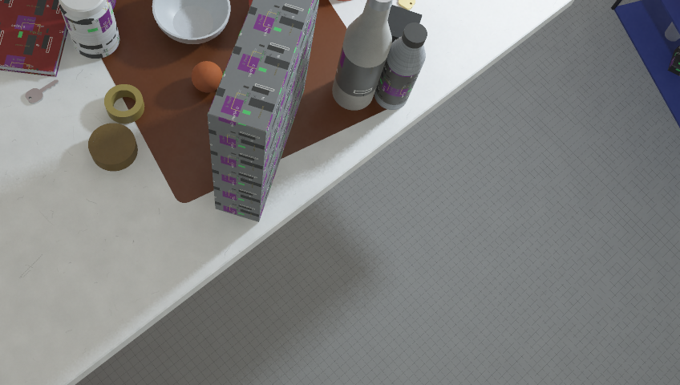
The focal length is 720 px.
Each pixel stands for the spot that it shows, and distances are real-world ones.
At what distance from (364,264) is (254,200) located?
1.058m

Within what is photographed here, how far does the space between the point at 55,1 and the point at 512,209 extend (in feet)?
4.527

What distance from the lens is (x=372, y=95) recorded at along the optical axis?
100.6 cm

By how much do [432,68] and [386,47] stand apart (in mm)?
188

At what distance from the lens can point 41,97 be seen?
964mm

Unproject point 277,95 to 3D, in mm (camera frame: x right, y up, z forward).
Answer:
(-62, 97, 714)

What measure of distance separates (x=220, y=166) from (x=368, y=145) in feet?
0.877

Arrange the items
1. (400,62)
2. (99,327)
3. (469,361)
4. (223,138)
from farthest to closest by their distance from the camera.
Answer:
(469,361), (400,62), (99,327), (223,138)

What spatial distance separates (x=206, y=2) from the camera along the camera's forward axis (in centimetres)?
104.5

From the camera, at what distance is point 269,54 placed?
0.730 meters

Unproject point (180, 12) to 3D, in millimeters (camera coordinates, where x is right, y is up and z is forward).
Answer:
(-232, 261, 1040)

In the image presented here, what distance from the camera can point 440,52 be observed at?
107.9cm

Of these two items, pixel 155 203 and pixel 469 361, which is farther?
pixel 469 361

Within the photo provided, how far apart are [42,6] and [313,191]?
18.14 inches

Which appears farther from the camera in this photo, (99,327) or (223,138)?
(99,327)

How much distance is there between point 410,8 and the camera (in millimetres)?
1098

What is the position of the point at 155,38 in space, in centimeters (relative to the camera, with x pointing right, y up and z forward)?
(-26.3, 22.0, 102.4)

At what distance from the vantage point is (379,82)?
99.8 centimetres

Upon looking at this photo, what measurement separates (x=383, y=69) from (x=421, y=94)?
101 millimetres

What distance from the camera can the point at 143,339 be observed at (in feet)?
5.771

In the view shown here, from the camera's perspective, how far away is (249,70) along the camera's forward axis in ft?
2.361

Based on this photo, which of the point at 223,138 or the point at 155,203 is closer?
the point at 223,138

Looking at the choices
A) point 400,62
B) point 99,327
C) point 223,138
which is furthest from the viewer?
point 400,62
